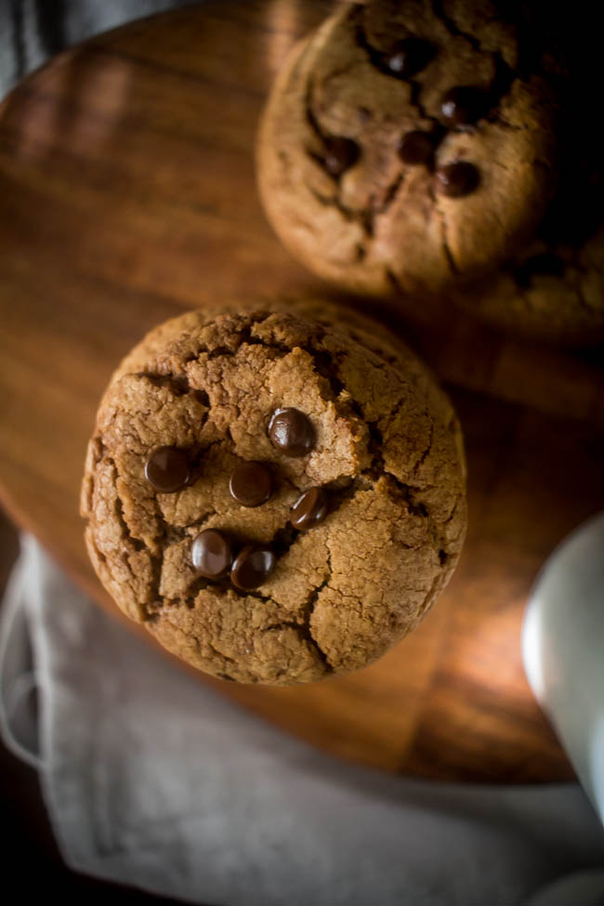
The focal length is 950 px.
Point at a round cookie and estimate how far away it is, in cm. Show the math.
Position in the image: (313, 514)
Endpoints: (98, 411), (450, 572)
Span in pixels = sqrt((450 - 98)^2 + (572 - 411)^2) = 387 px
Real span: about 7.9 cm
Depth = focal length * real span / span in pixels = 950 * 7.9 / 387 = 19.4 cm
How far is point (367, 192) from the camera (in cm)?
21.8
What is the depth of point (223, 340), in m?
0.193
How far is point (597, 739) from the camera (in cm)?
21.9
